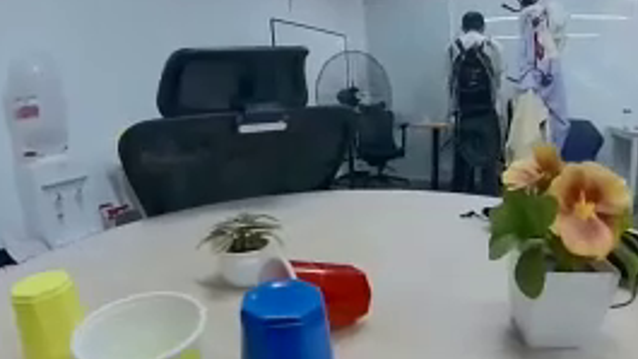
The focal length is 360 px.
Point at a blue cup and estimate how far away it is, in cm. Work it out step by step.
Position in the image: (285, 333)
Edges: (241, 339), (331, 339)
Size in the image = 331 - 241 = 90 px
Actual size ~ 4.9 cm
Depth = focal length * actual size / size in the image = 360 * 4.9 / 90 = 19.6 cm
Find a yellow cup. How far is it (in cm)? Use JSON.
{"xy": [44, 299], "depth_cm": 22.9}
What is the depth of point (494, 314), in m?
0.289
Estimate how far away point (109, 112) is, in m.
1.995
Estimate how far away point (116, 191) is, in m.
2.073
